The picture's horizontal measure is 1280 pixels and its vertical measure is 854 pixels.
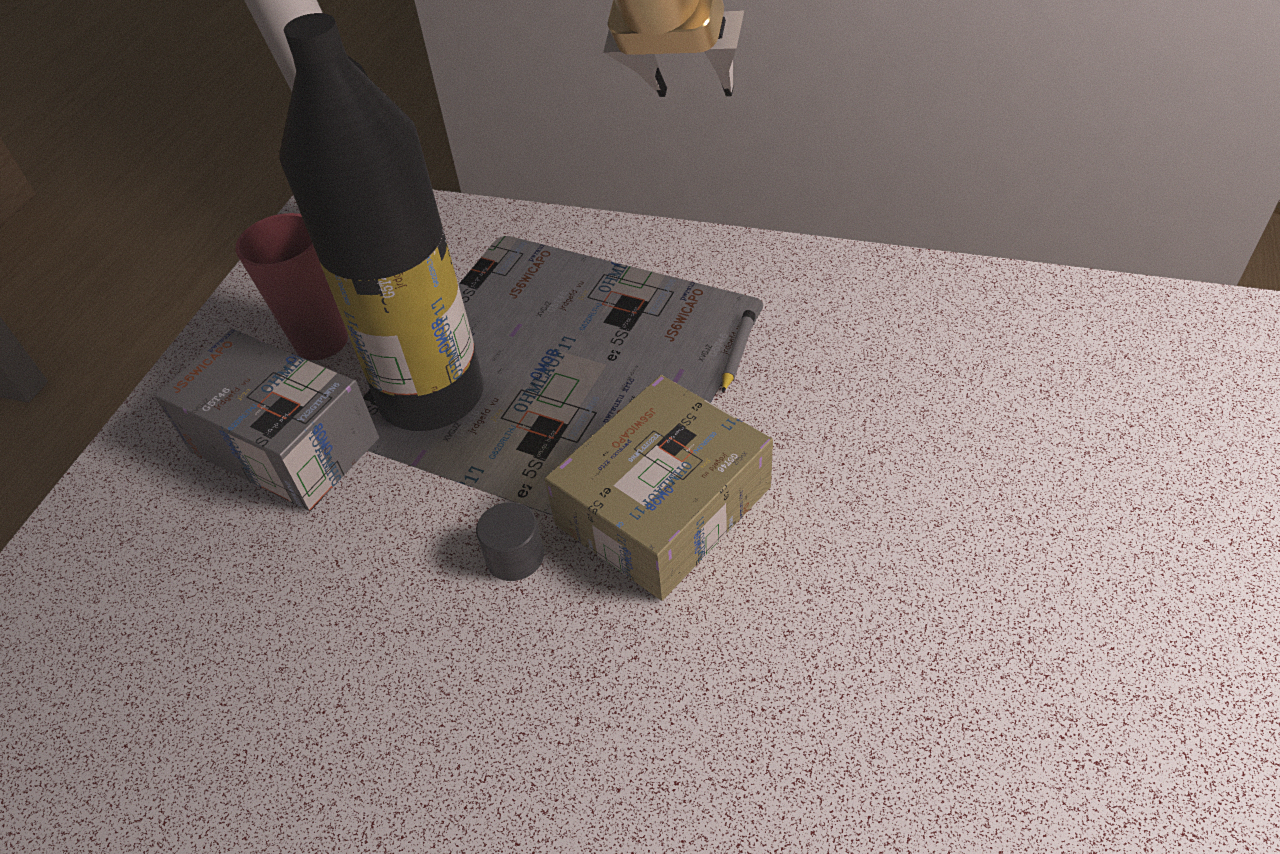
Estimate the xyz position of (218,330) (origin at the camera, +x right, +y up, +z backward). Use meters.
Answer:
(-0.372, 0.085, -0.888)

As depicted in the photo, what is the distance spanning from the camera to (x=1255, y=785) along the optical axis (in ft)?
1.87

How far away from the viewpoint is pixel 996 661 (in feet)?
2.07

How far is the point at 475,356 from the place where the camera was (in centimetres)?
79.3

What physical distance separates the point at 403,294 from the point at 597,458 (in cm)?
17.4

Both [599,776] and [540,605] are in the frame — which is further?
[540,605]

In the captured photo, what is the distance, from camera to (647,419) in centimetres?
70.8

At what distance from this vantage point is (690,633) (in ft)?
2.16

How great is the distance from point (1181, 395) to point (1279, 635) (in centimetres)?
20.4

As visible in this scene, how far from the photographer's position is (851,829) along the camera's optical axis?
570 mm

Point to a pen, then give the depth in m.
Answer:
(737, 348), 0.812 m

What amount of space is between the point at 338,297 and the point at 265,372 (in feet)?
0.32

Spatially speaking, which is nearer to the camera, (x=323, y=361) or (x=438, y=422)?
(x=438, y=422)

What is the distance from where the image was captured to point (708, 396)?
794mm

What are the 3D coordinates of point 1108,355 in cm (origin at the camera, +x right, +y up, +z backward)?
(37.0, 5.6, -79.5)

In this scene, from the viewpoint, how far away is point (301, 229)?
32.01 inches

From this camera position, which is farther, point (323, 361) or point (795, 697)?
point (323, 361)

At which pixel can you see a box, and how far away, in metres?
(660, 484), 0.669 metres

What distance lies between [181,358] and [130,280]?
156.1 cm
